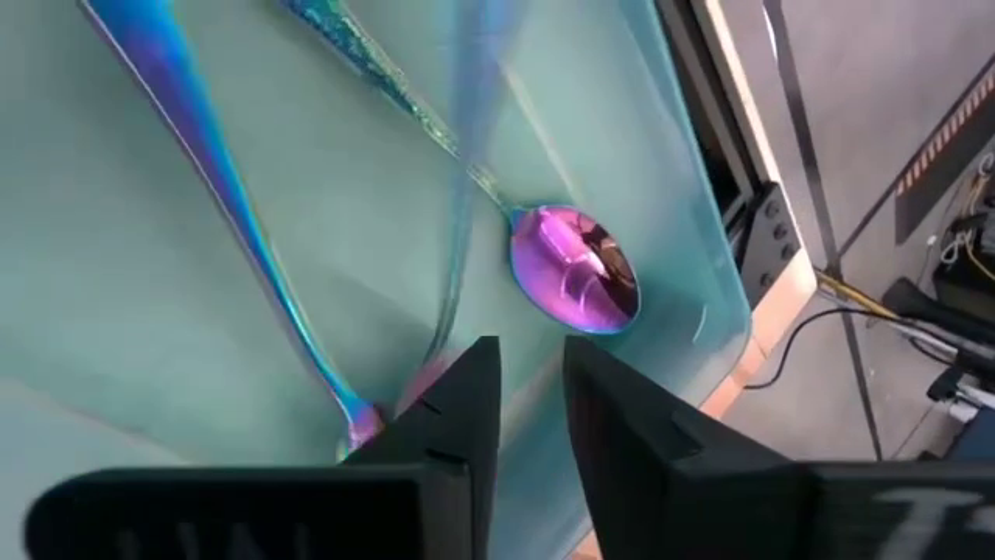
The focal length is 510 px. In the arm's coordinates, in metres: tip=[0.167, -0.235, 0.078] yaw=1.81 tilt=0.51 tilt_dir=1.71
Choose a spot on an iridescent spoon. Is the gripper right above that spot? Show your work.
Iridescent spoon: pixel (153, 69)
Going straight down, the gripper lands at: (403, 244)
Gap right in the picture ≈ -0.063 m
Gap up in the picture ≈ 0.059 m
Picture right, in the arm's axes = (cos(yaw), sin(yaw)) = (cos(1.81), sin(1.81)) = (-0.237, 0.972)
Picture up, in the arm's axes = (-sin(yaw), cos(yaw)) = (-0.972, -0.237)
Move = gap right × picture right + gap up × picture up = -0.063 × (-0.237, 0.972) + 0.059 × (-0.972, -0.237) = (-0.042, -0.075) m
Target = tip + move = (0.167, -0.235) + (-0.042, -0.075) = (0.125, -0.310) m
Length of the move = √((-0.042)² + (-0.075)²) = 0.086 m
Lined up (within 0.02 m)? 0.086 ≥ 0.02, so no
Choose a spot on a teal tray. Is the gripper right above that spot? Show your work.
Teal tray: pixel (143, 336)
Going straight down, the gripper lands at: (403, 244)
Gap right in the picture ≈ -0.082 m
Gap up in the picture ≈ -0.013 m
Picture right, in the arm's axes = (cos(yaw), sin(yaw)) = (cos(1.81), sin(1.81)) = (-0.237, 0.972)
Picture up, in the arm's axes = (-sin(yaw), cos(yaw)) = (-0.972, -0.237)
Move = gap right × picture right + gap up × picture up = -0.082 × (-0.237, 0.972) + (-0.013) × (-0.972, -0.237) = (0.032, -0.077) m
Target = tip + move = (0.167, -0.235) + (0.032, -0.077) = (0.199, -0.312) m
Length of the move = √(0.032² + (-0.077)²) = 0.083 m
Lined up (within 0.02 m)? 0.083 ≥ 0.02, so no
